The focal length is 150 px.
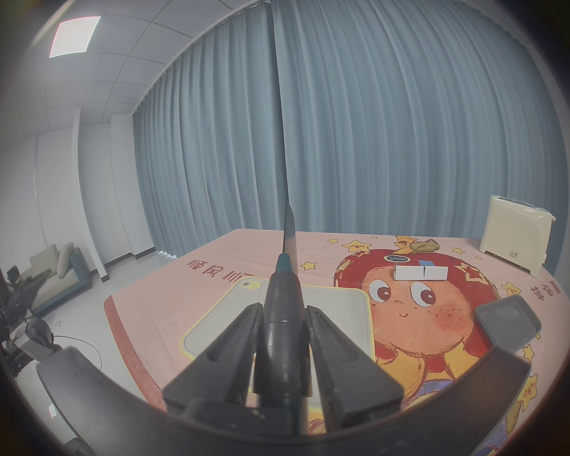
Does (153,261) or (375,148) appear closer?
(375,148)

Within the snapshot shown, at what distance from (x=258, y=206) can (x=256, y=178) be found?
0.212 metres

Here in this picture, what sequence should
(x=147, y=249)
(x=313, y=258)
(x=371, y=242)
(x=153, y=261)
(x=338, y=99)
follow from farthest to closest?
(x=147, y=249)
(x=153, y=261)
(x=338, y=99)
(x=371, y=242)
(x=313, y=258)

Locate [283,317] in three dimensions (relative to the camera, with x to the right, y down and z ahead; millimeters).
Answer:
(0, 42, 67)

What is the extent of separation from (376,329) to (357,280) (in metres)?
0.116

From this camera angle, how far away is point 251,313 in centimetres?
7.5

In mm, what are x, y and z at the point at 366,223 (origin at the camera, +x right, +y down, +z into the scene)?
(527, -26, 923)

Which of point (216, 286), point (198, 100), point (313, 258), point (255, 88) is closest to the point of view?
point (216, 286)

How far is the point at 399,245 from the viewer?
38.2cm

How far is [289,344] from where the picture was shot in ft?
0.194

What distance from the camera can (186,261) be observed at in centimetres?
42.9

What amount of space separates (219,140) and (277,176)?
677mm

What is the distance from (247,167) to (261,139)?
25.0 cm

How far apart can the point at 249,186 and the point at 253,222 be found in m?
0.300

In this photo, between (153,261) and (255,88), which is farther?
(153,261)

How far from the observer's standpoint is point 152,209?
2.112 meters

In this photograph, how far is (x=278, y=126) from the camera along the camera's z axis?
3.103 ft

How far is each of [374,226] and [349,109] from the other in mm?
733

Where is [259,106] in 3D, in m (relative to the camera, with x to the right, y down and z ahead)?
(-0.186, -0.890, 0.937)

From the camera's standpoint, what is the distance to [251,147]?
1.052m

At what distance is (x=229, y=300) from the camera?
258mm

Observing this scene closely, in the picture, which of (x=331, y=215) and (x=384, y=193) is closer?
(x=384, y=193)

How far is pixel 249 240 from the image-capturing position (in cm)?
55.2
